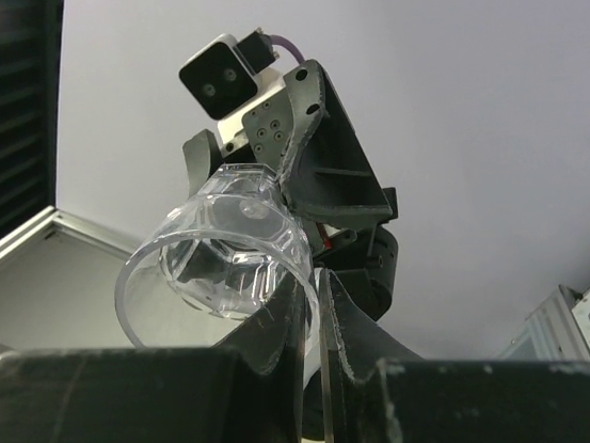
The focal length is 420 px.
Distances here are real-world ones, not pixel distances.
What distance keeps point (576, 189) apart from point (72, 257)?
3.012ft

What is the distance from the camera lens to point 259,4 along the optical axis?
0.574 metres

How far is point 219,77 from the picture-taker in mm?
278

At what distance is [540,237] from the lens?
2.160 feet

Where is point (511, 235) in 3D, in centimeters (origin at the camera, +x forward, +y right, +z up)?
(66.8, 35.5, -2.3)

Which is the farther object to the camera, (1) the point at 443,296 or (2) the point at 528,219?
(1) the point at 443,296

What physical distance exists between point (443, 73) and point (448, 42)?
0.130 feet

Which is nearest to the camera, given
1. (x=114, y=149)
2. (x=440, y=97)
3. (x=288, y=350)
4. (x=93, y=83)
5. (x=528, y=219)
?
(x=288, y=350)

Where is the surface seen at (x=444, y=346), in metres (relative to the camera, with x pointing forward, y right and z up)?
(0.830, 0.303, -0.253)

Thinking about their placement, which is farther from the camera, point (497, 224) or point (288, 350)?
point (497, 224)

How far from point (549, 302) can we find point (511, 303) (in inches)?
2.46

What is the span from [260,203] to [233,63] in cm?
16.0

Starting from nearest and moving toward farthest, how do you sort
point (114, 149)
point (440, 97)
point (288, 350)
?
point (288, 350)
point (440, 97)
point (114, 149)

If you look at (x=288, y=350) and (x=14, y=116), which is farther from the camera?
(x=14, y=116)

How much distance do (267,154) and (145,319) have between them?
5.37 inches

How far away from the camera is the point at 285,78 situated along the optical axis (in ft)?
0.804

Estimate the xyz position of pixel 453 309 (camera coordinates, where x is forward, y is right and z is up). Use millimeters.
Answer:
(774, 300, -165)

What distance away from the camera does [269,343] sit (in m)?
0.082

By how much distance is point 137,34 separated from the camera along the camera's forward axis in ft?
2.091

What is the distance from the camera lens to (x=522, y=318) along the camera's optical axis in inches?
29.55

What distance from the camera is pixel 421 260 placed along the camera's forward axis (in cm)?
73.4

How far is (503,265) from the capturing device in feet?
2.301

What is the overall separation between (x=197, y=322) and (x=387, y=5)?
20.39 inches
